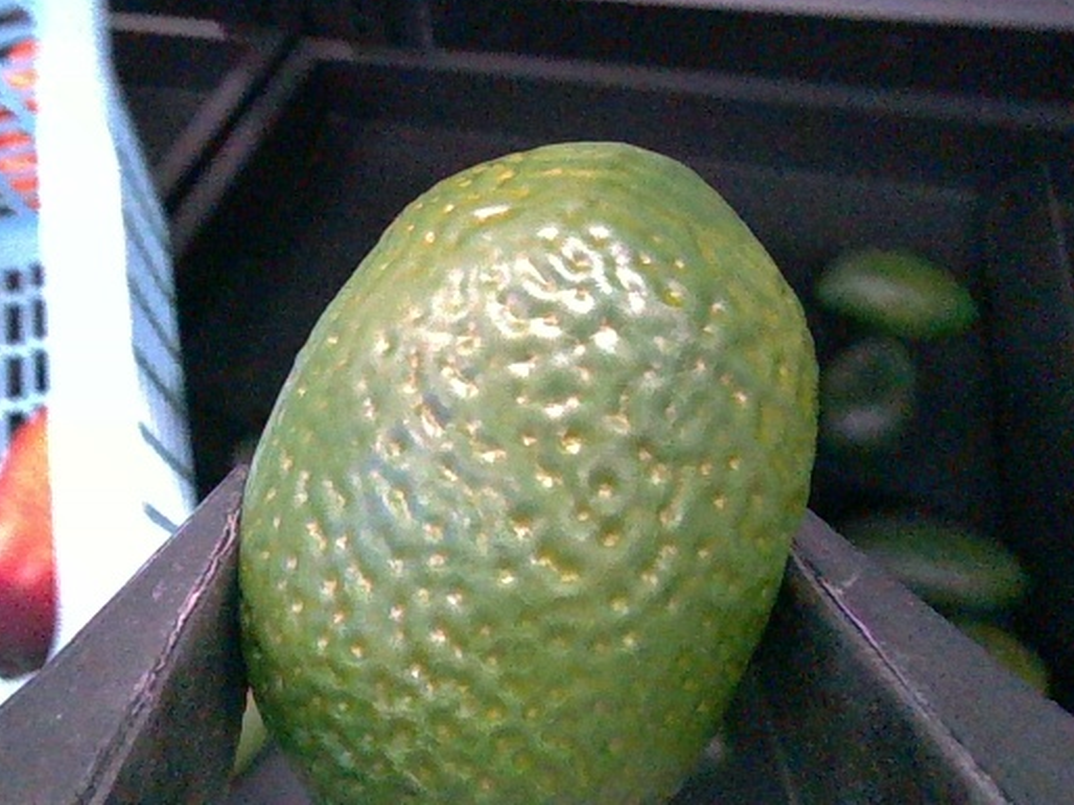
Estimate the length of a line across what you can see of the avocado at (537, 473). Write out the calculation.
Actual span ≈ 5.4 cm
Edges: (251, 473), (809, 473)
Apparent span = 809 - 251 = 558 px
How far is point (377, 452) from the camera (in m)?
0.072
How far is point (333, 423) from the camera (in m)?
0.076
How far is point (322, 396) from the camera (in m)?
0.079
